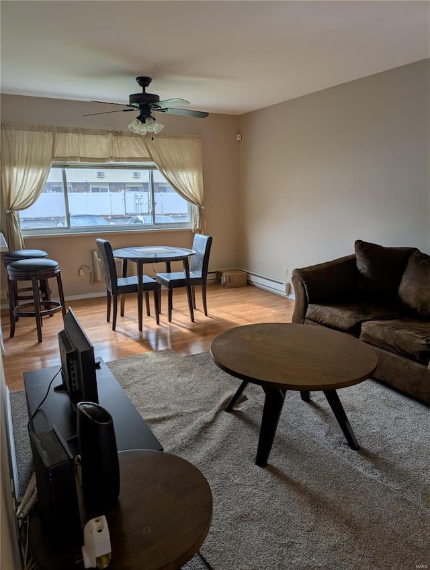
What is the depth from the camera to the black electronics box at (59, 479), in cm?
101.0
